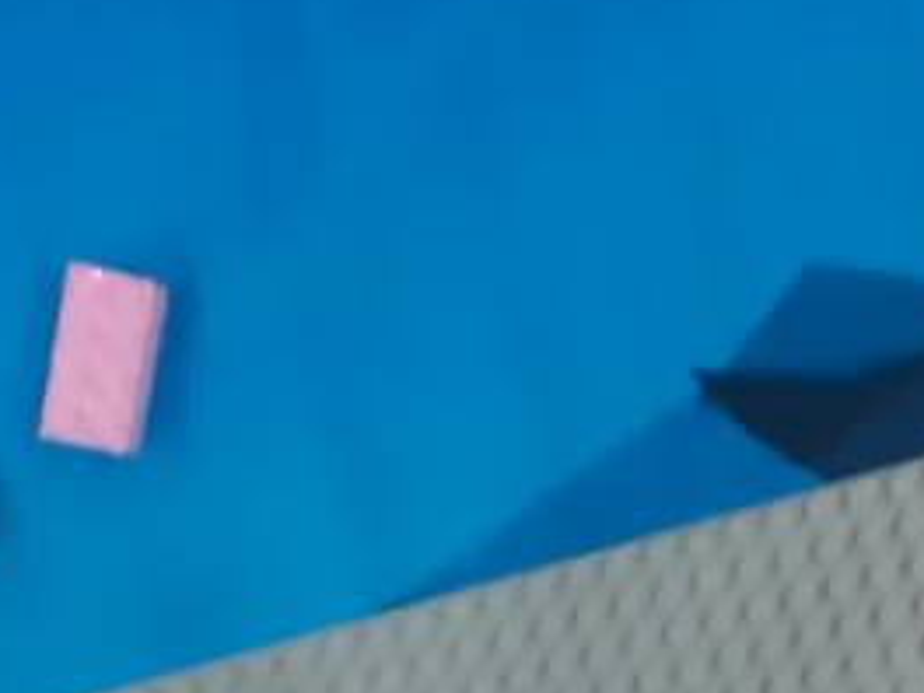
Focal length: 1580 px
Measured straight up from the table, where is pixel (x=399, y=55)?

Its height is 0.00 m.

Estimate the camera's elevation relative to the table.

The camera is at 0.30 m.

